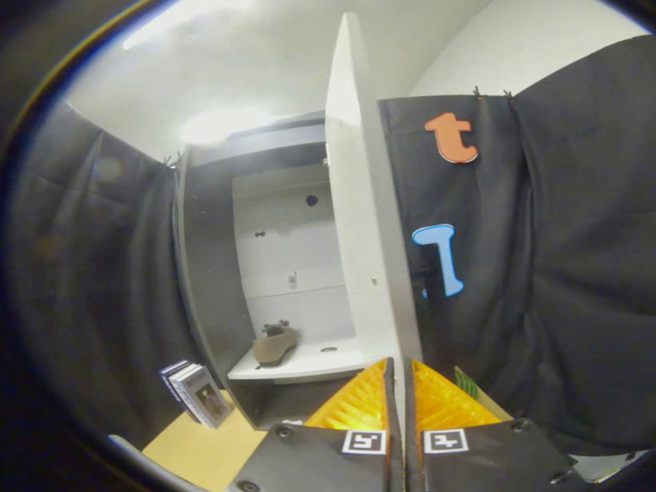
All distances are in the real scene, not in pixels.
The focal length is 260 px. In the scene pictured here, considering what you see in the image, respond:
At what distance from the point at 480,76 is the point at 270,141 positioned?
1.221 m

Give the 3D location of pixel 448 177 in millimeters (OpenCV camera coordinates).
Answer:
(456, -321, 903)

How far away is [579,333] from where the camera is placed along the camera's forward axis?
502 millimetres

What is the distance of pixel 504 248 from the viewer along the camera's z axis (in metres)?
0.784

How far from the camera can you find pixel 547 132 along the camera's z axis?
61.3 cm

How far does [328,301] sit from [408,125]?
883 mm

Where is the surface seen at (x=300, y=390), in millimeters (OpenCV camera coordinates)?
(-124, 525, 716)

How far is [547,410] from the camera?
1.900ft

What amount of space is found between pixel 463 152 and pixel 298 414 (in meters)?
1.197

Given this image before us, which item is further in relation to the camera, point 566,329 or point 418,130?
point 418,130

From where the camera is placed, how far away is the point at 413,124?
0.961 m

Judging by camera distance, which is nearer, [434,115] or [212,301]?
[212,301]

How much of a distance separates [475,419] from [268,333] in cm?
65.4

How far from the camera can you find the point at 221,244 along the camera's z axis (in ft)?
2.287

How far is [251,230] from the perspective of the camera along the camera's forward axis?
816 millimetres

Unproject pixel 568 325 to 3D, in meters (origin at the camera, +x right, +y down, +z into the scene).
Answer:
(0.808, 0.323, 0.558)

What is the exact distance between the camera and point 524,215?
2.524 ft

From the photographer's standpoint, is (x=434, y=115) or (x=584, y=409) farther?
(x=434, y=115)

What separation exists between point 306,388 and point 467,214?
927 mm

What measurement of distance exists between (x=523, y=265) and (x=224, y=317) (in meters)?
1.033

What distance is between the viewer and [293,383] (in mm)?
770
